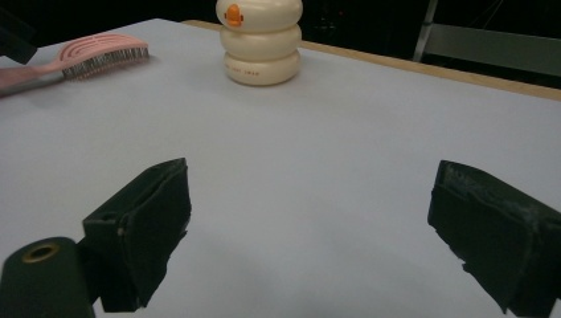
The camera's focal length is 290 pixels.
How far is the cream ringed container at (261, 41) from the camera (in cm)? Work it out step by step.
True size ~ 9.4 cm
Edge pixels: (221, 43), (299, 43)
Size in pixels = 299 - 221 = 78 px
Depth = focal length * true size / size in pixels = 290 * 9.4 / 78 = 34.9 cm
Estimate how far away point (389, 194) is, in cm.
21.7
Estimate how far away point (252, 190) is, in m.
0.222
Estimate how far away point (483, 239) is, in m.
0.069
